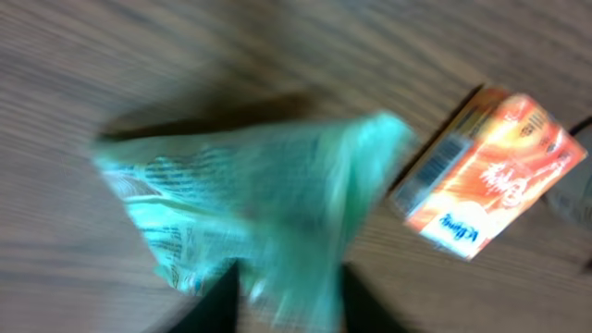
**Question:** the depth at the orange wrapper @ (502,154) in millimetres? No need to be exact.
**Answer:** 131 millimetres

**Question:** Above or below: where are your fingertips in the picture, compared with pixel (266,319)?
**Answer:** above

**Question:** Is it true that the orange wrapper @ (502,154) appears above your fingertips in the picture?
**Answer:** yes

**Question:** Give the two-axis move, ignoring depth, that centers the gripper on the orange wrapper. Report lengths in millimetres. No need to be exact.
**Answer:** 92 millimetres right / 21 millimetres up

